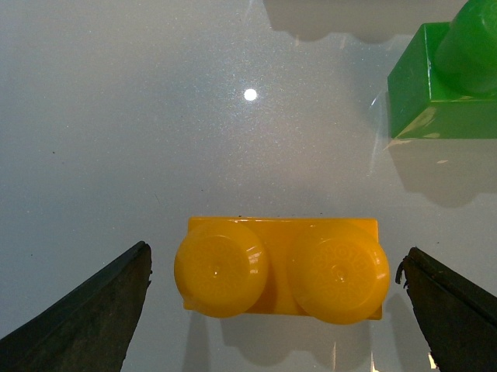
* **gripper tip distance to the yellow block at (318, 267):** 1.1 inches
